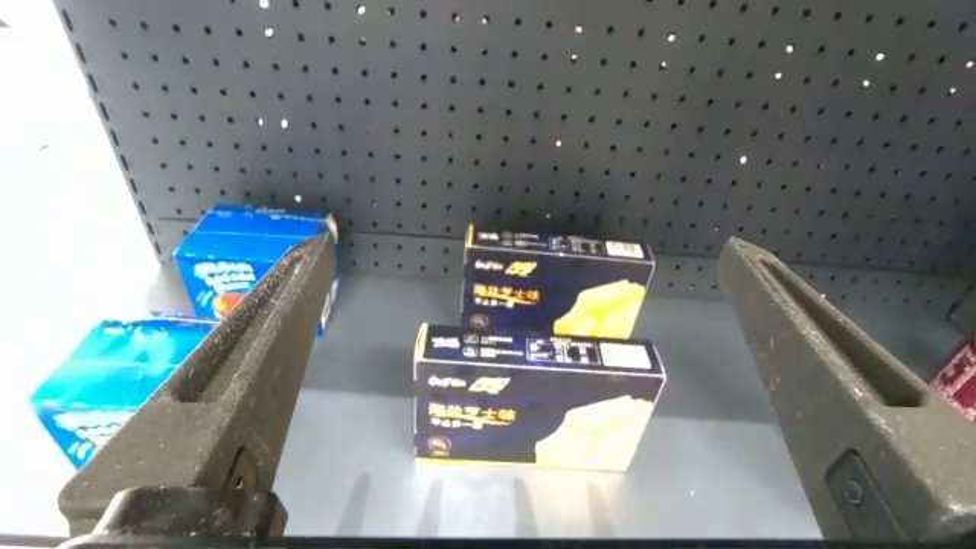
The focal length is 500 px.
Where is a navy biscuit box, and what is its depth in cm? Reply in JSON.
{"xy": [540, 398], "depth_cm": 36.5}
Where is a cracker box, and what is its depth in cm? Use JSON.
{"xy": [241, 237], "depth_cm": 44.3}
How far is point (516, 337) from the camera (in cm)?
36.8
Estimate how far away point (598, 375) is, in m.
0.35
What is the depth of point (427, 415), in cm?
37.7
